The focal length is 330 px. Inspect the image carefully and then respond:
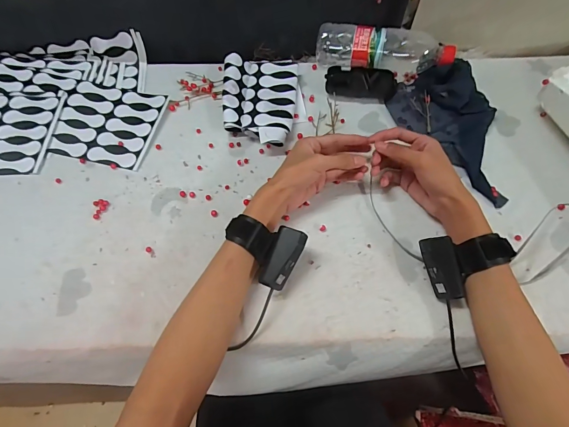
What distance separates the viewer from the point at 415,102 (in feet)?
1.744

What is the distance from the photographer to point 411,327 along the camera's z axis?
0.378 metres

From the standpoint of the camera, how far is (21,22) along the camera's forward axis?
52.8 cm

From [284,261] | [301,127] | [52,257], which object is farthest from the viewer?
[301,127]

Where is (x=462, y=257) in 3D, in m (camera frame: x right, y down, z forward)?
(0.202, 0.050, 0.375)

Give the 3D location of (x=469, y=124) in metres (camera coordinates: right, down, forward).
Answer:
(0.283, -0.137, 0.507)

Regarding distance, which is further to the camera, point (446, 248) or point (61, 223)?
point (61, 223)

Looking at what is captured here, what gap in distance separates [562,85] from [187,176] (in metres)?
0.545

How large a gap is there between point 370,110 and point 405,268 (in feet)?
0.863

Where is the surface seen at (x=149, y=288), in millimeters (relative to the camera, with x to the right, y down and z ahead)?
(-164, 91, 402)

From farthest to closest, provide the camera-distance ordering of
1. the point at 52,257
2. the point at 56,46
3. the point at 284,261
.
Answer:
the point at 56,46
the point at 52,257
the point at 284,261

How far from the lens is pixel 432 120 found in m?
0.526

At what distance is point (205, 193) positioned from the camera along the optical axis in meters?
0.463

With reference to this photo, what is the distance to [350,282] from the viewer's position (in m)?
0.404

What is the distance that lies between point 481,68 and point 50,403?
2.988 ft

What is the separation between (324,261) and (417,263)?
11.7 centimetres

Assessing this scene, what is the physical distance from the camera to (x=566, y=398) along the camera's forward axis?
0.294m

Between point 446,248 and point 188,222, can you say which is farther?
point 188,222

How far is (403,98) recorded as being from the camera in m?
0.533

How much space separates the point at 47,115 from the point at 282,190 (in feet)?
1.319

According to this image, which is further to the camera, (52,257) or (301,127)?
(301,127)

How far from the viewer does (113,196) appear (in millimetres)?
458

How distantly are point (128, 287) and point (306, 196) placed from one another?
0.824 feet
